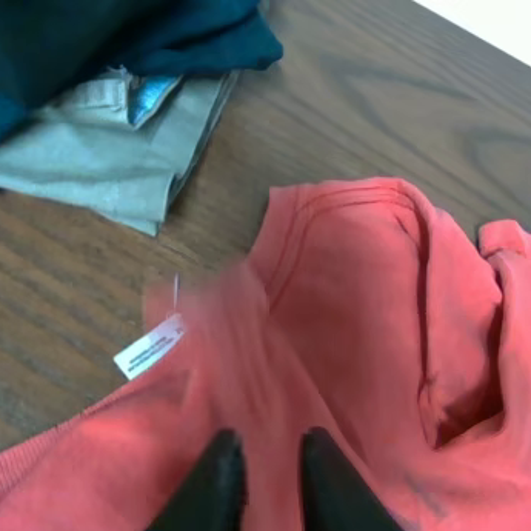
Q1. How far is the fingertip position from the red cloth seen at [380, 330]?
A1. Around 13.4 cm

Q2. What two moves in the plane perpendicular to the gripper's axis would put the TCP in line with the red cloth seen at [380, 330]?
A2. Right 4.8 cm, down 4.5 cm

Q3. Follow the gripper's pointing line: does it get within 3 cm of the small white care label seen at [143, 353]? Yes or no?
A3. No

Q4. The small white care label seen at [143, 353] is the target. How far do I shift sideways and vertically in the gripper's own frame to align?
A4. Left 5.0 cm, down 4.0 cm

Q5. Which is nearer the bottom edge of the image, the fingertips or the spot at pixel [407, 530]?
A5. The spot at pixel [407, 530]

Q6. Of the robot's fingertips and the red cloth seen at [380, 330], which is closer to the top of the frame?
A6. The red cloth seen at [380, 330]

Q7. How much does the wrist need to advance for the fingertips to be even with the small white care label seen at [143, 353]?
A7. Around 9.1 cm

